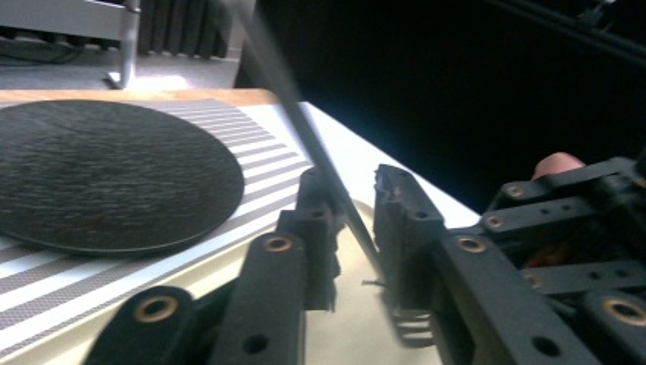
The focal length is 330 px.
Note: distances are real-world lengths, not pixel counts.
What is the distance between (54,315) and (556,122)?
119.4 cm

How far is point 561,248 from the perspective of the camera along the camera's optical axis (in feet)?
0.48

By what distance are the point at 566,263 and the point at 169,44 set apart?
101.48 inches

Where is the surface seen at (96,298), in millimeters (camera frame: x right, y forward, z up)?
(-140, 203, -72)

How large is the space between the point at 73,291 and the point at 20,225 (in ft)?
0.17

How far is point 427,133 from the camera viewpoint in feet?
3.85

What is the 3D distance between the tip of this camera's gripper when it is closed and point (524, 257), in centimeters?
9.2

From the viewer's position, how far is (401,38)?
3.775 feet

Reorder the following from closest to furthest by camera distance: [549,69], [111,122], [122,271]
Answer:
[122,271] → [111,122] → [549,69]

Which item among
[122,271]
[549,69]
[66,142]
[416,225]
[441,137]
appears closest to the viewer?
[416,225]

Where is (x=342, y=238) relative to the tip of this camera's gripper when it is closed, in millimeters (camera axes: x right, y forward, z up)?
(10, 229, -50)

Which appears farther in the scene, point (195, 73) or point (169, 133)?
point (195, 73)

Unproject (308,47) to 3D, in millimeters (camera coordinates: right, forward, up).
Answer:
(-59, 1336, 548)

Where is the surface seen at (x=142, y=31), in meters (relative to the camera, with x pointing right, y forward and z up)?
(-1.132, 2.058, 0.954)

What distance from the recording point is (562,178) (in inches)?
5.84

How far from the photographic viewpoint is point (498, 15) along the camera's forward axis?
1000mm

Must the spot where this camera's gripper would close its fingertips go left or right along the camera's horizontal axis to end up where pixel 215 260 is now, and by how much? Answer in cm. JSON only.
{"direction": "left", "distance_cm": 9.0}

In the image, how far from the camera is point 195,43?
2.37 meters

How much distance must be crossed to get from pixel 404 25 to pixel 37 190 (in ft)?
3.81

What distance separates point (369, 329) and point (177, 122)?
0.29 m

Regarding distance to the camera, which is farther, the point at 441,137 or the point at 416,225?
the point at 441,137

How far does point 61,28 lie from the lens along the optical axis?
1.38 m

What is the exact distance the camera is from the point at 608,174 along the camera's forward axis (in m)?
0.15

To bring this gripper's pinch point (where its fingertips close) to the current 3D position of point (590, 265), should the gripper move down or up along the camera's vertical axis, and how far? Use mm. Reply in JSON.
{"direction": "down", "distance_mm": 23}

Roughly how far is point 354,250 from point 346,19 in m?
1.13

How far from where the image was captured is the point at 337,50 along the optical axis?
127.6 cm

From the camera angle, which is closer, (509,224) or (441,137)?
(509,224)
